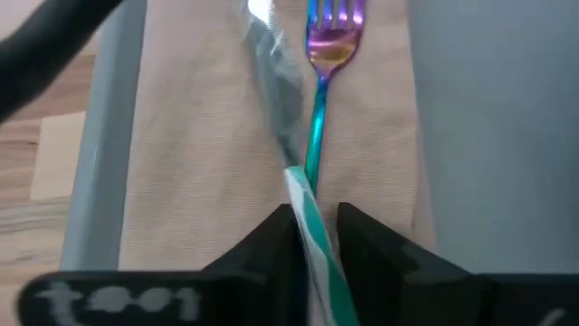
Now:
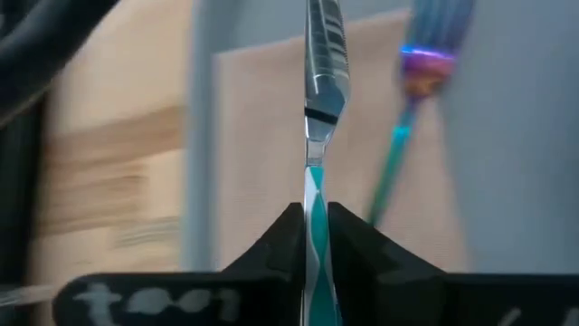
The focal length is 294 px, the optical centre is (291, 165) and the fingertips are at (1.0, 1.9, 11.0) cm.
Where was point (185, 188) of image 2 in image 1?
[80, 160]
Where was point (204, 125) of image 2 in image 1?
[118, 81]
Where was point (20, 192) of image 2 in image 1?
out of view
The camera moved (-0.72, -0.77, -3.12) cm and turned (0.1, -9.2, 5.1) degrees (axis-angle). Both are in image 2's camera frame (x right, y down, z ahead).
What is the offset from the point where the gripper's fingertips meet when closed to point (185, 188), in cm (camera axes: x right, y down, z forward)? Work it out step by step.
Same point in image 1: (80, 160)
Lens distortion: small
Corrected for the turn = (80, 160) rotated by (-0.1, 9.2, -5.1) degrees = (145, 176)
Disparity in x = 145 - 185 = -40 px
Pixels from centre = 145 - 291 = -146 px
Depth = (focal length * move right - pixels from centre * move ahead) / disparity = (294 * (-0.72) - (-146) * (-3.12)) / (-40) = (-211.68 - 455.52) / (-40) = -667.2 / (-40) = 16.7 cm
Right of the camera = (x - centre x) * depth / focal length = (185 - 291) * 16.7 / 294 = -6.0 cm
Down from the camera = (y - centre y) * depth / focal length = (188 - 165) * 16.7 / 294 = 1.3 cm
From the fingertips = (right, down, depth) - fingertips = (-6.0, 1.3, 16.7) - (1.0, 1.9, 11.0) = (-7.0, -0.6, 5.7) cm
If I closed now, would that point be between the fingertips? no
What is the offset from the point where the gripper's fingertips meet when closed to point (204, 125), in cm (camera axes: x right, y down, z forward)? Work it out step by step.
Same point in image 1: (118, 81)
Lens distortion: small
Corrected for the turn = (118, 81) rotated by (-0.1, 9.2, -5.1) degrees = (171, 100)
Disparity in x = 171 - 204 = -33 px
Pixels from centre = 171 - 291 = -120 px
Depth = (focal length * move right - pixels from centre * move ahead) / disparity = (294 * (-0.72) - (-120) * (-3.12)) / (-33) = (-211.68 - 374.4) / (-33) = -586.08 / (-33) = 17.8 cm
Right of the camera = (x - centre x) * depth / focal length = (204 - 291) * 17.8 / 294 = -5.3 cm
Down from the camera = (y - centre y) * depth / focal length = (125 - 165) * 17.8 / 294 = -2.4 cm
From the fingertips = (right, down, depth) - fingertips = (-5.3, -2.4, 17.8) - (1.0, 1.9, 11.0) = (-6.3, -4.3, 6.8) cm
If I closed now, would that point be between the fingertips? no
